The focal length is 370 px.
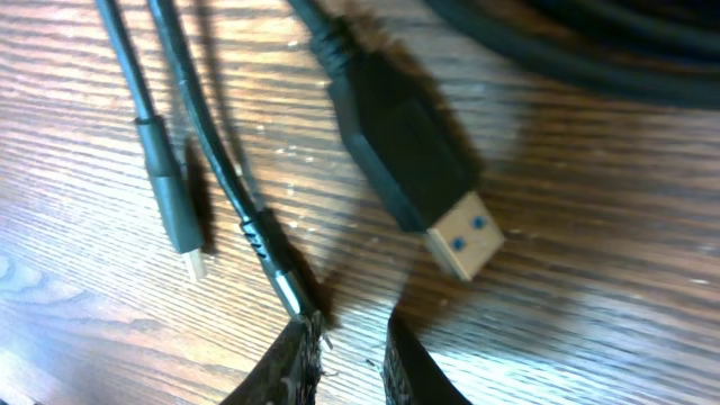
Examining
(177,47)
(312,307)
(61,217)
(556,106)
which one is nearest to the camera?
(556,106)

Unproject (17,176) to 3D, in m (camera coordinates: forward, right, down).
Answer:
(0.149, -0.140, -0.010)

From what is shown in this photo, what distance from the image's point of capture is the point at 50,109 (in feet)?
0.389

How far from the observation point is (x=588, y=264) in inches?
2.67

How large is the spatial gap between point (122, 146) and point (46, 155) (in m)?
0.047

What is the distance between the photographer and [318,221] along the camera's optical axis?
91 mm

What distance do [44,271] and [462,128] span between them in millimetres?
218

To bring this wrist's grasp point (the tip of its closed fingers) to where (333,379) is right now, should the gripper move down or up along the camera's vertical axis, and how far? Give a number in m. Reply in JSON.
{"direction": "down", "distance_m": 0.024}

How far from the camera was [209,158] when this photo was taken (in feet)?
0.294

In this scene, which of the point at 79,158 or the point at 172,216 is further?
the point at 79,158

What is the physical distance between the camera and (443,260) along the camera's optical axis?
74 mm

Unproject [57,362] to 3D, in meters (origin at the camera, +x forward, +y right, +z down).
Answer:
(0.247, -0.204, 0.111)

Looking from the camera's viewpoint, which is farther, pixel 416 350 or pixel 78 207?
pixel 78 207

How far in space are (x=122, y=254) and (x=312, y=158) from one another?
10.5 centimetres

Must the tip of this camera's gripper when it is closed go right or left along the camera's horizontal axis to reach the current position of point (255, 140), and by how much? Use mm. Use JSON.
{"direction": "left", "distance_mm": 24}

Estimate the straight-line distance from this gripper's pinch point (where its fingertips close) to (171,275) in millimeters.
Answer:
78

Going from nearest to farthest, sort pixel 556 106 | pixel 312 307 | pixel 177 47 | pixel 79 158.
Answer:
pixel 556 106 < pixel 177 47 < pixel 312 307 < pixel 79 158

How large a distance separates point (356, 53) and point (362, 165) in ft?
0.067

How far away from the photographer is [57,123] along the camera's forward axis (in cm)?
12.0

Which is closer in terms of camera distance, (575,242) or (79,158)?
(575,242)

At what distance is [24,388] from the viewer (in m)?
0.325

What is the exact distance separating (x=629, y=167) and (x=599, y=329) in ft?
0.114

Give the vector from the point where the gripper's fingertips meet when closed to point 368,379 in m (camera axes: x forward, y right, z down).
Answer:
(0.017, 0.004, 0.020)

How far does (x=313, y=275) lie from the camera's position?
10.1cm

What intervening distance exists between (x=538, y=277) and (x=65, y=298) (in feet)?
0.731

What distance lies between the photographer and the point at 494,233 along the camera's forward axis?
0.072 m

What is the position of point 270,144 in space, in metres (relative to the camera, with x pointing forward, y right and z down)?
(0.087, -0.020, -0.013)
